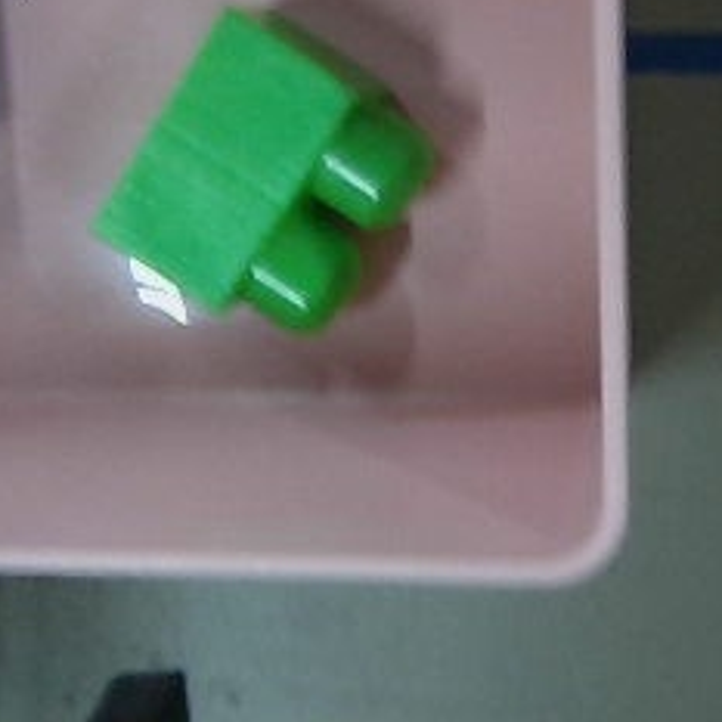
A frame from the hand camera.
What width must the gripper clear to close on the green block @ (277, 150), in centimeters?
Approximately 5.3cm.
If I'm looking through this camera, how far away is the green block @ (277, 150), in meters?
Maybe 0.329m.
